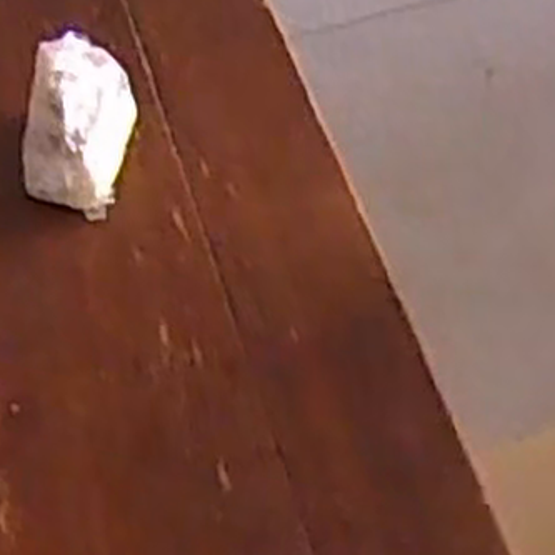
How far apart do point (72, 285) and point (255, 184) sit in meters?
0.111

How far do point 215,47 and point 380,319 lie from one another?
210 mm

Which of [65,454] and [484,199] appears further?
[484,199]

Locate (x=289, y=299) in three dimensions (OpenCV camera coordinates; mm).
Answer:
(5, 10, 628)

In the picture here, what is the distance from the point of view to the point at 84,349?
60.6 cm

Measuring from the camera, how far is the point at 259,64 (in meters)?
0.735

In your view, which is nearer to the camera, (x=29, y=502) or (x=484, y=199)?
(x=29, y=502)

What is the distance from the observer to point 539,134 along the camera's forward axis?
1718 millimetres

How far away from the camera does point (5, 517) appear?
55.8 cm

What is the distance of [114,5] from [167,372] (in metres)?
0.259

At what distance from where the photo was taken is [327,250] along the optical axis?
64.9 cm

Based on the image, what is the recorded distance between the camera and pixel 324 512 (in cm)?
56.1

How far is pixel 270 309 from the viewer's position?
24.60 inches

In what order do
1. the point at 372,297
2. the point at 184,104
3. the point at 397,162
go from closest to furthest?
1. the point at 372,297
2. the point at 184,104
3. the point at 397,162

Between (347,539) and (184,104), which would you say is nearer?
(347,539)

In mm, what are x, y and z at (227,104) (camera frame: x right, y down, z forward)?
(-27, -94, 709)

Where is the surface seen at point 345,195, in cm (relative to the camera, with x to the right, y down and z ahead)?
(3.4, -4.2, 66.9)

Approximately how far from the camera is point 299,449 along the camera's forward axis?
22.78 inches

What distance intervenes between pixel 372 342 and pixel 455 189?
109.4 centimetres

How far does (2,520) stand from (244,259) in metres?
0.178

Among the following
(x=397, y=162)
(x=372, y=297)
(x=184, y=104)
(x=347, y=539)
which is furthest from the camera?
(x=397, y=162)

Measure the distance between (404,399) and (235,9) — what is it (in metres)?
0.280

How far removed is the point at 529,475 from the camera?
3.192 ft
